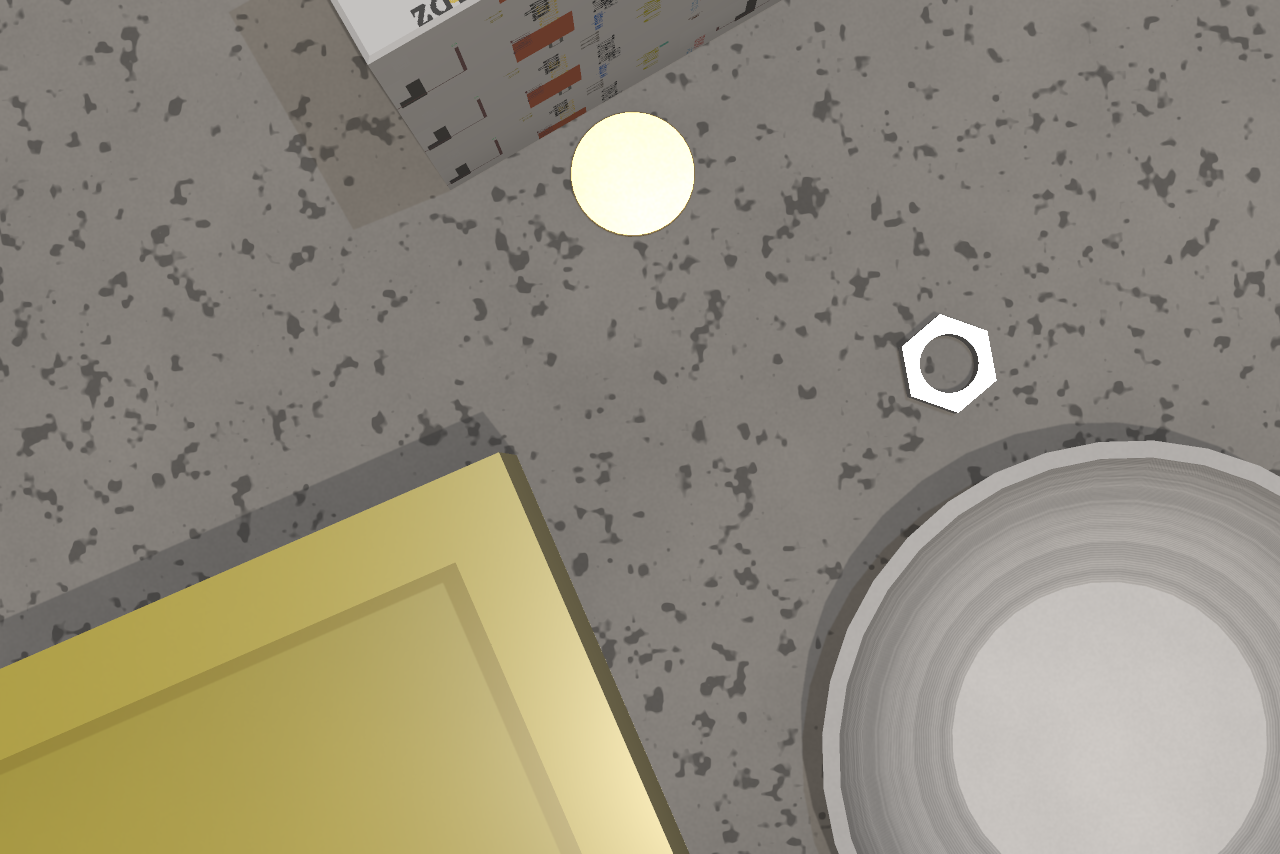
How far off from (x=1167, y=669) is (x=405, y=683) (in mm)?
142

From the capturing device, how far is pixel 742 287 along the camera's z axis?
59.3 centimetres

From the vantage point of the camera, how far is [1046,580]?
1.924 ft

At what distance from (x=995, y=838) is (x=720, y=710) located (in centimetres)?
5.6

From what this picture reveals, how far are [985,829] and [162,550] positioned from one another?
16.2 centimetres

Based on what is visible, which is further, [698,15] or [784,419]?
[784,419]

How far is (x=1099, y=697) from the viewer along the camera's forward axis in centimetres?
58.8

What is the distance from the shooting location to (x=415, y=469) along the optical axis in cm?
59.2

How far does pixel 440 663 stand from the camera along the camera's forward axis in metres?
0.589

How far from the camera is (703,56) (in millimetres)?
594

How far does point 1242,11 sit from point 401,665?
0.199 metres

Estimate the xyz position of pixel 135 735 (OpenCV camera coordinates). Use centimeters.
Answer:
(-9.4, 5.7, 58.9)

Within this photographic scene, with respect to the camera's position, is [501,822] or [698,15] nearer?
[698,15]

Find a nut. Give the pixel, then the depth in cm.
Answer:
(977, 350), 58.4 cm

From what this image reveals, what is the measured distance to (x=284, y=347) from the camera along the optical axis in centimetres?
59.3

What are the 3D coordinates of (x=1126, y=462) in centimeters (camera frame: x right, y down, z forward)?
(8.6, 0.6, 56.1)

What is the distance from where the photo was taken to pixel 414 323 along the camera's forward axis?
1.945 ft
